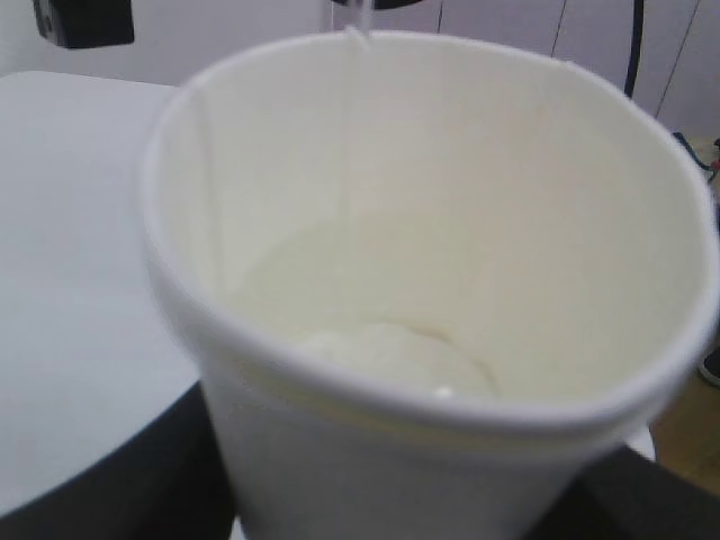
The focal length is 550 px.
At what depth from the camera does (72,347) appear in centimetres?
27.7

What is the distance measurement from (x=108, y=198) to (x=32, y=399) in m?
0.188

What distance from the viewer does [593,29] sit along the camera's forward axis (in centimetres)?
162.6

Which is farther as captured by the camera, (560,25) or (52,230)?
(560,25)

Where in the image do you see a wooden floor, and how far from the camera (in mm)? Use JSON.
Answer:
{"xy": [689, 432], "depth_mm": 1124}

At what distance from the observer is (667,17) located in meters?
1.650

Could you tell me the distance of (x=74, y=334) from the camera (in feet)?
0.935

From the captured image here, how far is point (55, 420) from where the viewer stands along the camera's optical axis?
238 mm

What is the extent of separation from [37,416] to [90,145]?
0.293 m

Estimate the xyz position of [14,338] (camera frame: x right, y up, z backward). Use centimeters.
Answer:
(-17.2, -4.3, -27.8)

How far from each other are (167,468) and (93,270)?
285mm

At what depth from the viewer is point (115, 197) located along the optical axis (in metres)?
0.401

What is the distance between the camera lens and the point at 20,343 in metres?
0.276

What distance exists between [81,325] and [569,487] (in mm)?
278

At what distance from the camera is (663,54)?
1.714 meters

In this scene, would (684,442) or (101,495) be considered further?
(684,442)

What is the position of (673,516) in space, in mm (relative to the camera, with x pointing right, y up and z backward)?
(36, -30, -64)

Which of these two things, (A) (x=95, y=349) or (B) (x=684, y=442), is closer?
(A) (x=95, y=349)
